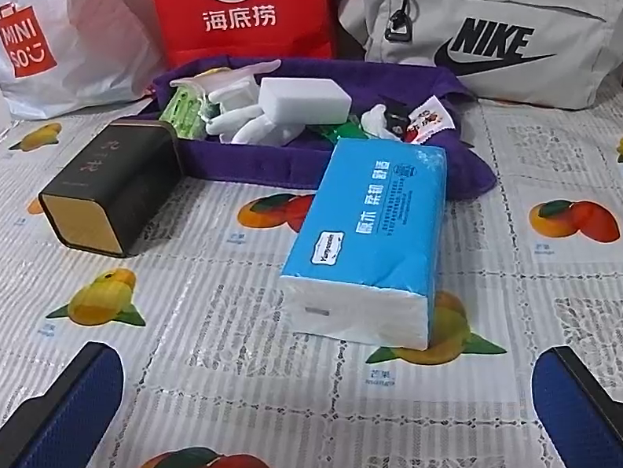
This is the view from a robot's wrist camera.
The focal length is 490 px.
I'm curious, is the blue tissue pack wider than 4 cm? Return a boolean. True
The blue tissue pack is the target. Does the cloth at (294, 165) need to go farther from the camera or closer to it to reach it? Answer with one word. closer
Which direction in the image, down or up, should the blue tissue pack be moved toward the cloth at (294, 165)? up
